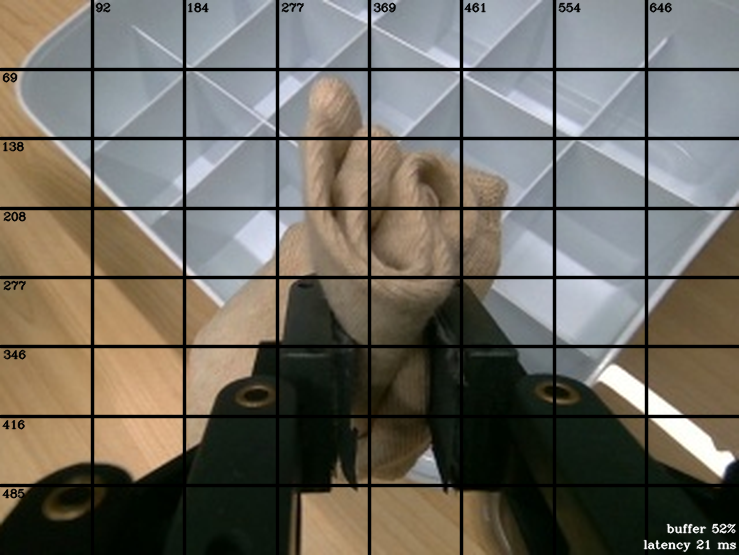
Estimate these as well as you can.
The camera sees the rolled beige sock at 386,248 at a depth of 3 in.
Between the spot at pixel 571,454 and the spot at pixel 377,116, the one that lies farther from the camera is the spot at pixel 377,116.
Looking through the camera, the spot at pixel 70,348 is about 11 in away.
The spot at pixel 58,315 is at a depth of 11 in.
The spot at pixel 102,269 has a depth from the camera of 12 in.
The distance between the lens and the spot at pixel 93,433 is 10 in.
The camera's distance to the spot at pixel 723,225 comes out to 10 in.
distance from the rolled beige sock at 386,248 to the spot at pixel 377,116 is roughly 10 in
